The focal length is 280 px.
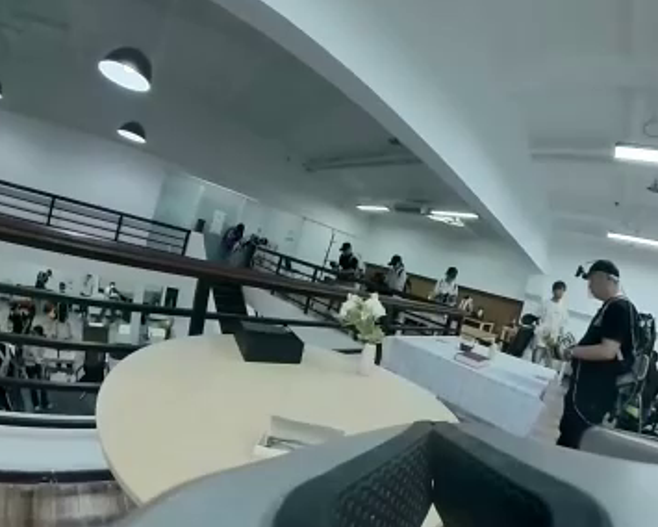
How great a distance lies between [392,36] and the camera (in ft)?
4.82

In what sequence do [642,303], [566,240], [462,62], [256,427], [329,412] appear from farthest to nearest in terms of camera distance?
[566,240]
[642,303]
[462,62]
[329,412]
[256,427]

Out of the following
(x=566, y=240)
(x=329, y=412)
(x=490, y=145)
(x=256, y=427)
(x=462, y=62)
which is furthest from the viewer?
(x=566, y=240)

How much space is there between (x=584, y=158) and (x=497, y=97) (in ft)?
5.08

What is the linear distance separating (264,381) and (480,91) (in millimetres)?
2796

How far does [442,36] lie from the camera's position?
1.69 metres

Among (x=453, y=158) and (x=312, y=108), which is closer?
(x=453, y=158)

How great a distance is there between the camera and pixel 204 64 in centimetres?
385.4

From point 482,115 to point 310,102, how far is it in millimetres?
2822

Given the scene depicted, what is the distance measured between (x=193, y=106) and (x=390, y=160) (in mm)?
3792

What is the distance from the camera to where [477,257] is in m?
5.20

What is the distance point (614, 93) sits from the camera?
155.4cm

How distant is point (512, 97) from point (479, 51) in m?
0.81

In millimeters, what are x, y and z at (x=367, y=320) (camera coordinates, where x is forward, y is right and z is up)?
(1038, 139, -212)

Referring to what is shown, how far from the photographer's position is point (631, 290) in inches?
123.37

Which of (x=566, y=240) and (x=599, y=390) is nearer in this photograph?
(x=599, y=390)

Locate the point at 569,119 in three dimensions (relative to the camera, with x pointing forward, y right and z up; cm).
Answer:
(221.6, 255.6, 176.0)

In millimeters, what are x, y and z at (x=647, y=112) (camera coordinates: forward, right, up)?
(1433, 2965, 1692)

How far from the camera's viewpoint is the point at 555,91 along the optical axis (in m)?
2.01

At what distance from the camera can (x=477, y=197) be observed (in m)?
2.38

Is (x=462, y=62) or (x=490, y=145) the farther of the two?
(x=490, y=145)

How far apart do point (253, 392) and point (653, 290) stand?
6282 millimetres

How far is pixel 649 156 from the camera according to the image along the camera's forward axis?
49.40 inches
